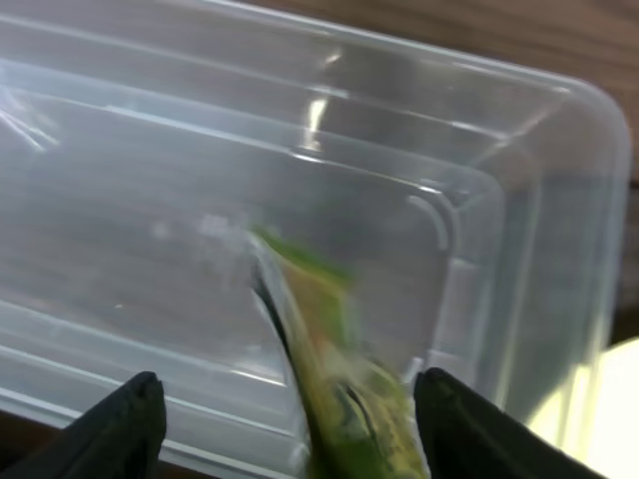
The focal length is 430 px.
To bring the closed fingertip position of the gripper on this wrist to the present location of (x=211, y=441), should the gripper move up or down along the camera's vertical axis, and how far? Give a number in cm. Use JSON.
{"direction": "down", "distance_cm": 6.2}

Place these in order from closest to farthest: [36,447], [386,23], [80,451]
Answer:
[80,451], [36,447], [386,23]

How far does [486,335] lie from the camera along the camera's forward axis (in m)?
0.21

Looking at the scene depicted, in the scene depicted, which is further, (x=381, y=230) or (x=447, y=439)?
(x=381, y=230)

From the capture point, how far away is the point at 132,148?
0.22m

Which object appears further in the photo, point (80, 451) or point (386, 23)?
point (386, 23)

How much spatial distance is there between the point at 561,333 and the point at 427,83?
5.72 inches

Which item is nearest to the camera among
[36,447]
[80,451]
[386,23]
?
[80,451]

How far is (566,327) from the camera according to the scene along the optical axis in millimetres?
214

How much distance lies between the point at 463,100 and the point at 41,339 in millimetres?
220

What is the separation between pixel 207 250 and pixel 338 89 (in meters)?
0.10

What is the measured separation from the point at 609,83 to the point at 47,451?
0.29 meters

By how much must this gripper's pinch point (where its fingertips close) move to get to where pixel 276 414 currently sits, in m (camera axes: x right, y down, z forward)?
(-0.013, 0.050, 0.111)

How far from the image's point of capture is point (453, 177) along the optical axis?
220 mm

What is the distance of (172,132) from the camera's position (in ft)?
0.73

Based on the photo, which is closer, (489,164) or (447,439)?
(447,439)

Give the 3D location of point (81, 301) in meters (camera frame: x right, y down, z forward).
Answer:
(-0.120, 0.031, 0.208)

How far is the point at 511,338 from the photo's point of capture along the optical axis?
8.46 inches

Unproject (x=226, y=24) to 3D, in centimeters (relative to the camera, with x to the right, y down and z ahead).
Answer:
(-3.1, -7.2, 14.1)

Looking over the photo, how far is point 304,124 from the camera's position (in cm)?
20.9

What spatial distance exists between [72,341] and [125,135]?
0.11 meters

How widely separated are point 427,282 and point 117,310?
6.03 inches

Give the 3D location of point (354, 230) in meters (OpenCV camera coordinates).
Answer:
(0.017, -0.004, 0.217)

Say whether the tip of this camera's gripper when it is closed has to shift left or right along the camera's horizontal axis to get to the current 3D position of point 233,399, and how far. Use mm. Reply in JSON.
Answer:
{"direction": "left", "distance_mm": 33}

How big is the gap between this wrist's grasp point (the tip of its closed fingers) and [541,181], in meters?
0.12

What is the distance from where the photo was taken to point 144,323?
0.681 ft

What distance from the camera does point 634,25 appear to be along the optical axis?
0.25 m
